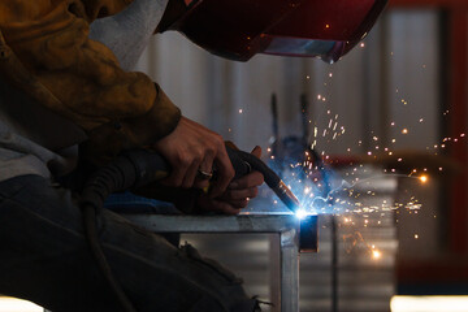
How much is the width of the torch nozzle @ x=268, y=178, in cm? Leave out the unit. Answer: 2
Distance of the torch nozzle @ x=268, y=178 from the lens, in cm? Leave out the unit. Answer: 163
